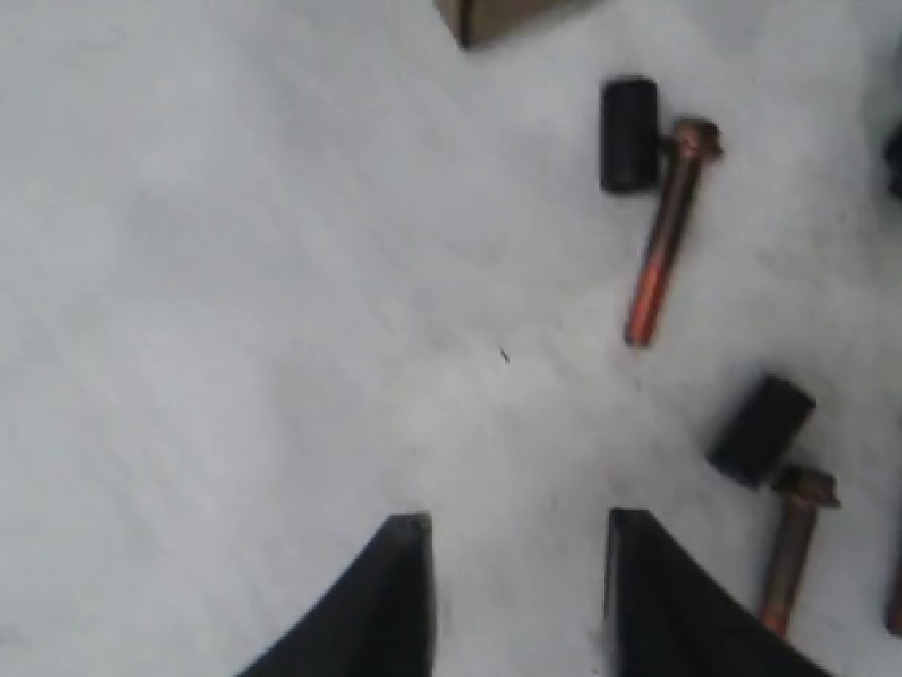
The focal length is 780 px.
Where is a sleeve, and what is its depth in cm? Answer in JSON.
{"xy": [631, 136], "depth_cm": 27.0}
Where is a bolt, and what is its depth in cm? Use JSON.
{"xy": [666, 241], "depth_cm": 26.9}
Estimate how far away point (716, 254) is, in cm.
27.7
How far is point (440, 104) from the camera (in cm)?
28.0
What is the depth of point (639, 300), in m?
0.27
